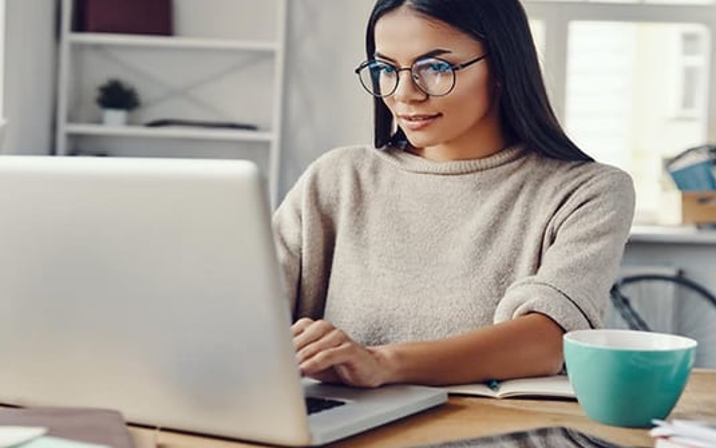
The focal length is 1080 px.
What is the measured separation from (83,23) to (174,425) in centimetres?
344

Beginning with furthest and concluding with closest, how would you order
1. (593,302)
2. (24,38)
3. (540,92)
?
(24,38) → (540,92) → (593,302)

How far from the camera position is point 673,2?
14.2 ft

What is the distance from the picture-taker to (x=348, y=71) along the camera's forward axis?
4.20 metres

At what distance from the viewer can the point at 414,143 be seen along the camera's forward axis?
155cm

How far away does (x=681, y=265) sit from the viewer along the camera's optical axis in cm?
420

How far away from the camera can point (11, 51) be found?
3658 mm

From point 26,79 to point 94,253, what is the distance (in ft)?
10.3

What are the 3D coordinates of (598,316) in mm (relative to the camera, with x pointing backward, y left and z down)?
(-1313, -291, 112)

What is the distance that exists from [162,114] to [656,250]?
1.99m

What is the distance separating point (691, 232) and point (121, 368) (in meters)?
3.48

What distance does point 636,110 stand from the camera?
14.3 ft

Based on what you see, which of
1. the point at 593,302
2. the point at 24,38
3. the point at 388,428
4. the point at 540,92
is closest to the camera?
the point at 388,428

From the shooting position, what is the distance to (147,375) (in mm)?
901

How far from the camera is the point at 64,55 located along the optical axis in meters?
4.02

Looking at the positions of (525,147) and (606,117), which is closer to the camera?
(525,147)

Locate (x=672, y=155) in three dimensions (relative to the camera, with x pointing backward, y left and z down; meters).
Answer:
(-4.31, -1.24, -0.27)

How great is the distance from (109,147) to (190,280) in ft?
11.5

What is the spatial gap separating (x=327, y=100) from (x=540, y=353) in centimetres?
310

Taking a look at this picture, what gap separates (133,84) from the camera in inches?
165

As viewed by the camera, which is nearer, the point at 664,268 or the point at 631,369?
the point at 631,369

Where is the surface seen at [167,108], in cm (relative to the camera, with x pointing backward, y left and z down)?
(-419, 74, -45)

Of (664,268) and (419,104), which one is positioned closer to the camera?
(419,104)
